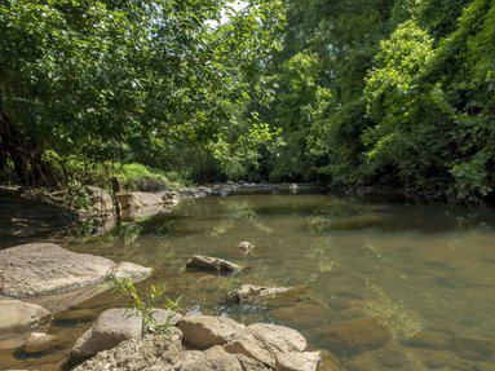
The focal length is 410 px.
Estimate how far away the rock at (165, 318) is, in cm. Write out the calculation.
Opposite edges: (152, 316), (182, 317)
True size ~ 25.9 cm
Size in the image = sqrt((182 - 152)**2 + (317 - 316)**2) = 30 px
Depth = focal length * true size / size in the image = 410 * 25.9 / 30 = 354.0 cm
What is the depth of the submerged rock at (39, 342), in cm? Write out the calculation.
Opposite edges: (24, 342), (55, 342)
True size ~ 27.6 cm
Size in the image = 55 - 24 = 31 px
Depth = focal length * true size / size in the image = 410 * 27.6 / 31 = 365.0 cm
